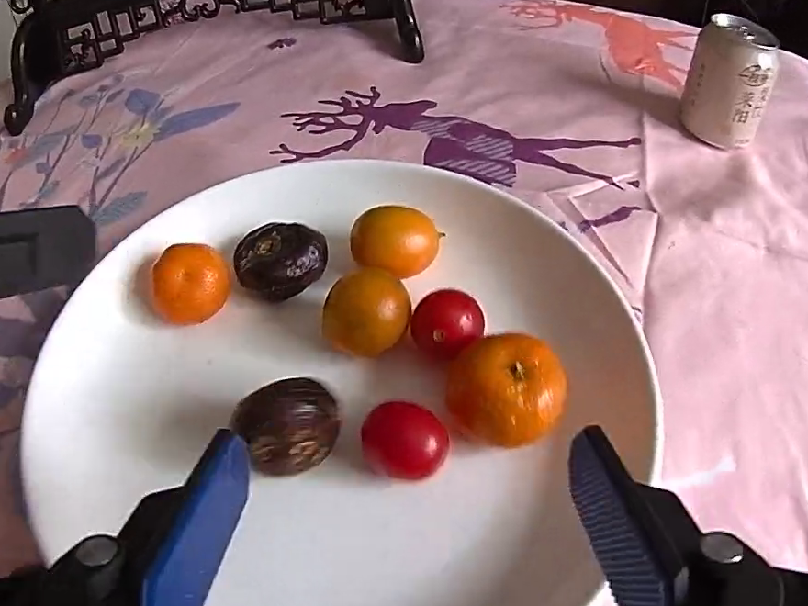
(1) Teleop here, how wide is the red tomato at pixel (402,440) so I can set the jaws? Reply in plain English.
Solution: The red tomato at pixel (402,440): about 32 millimetres.
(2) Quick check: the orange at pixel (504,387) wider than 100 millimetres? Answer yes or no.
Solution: no
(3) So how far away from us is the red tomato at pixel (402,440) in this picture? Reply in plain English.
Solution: Looks like 193 millimetres.
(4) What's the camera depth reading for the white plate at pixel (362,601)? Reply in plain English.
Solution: About 176 millimetres from the camera.
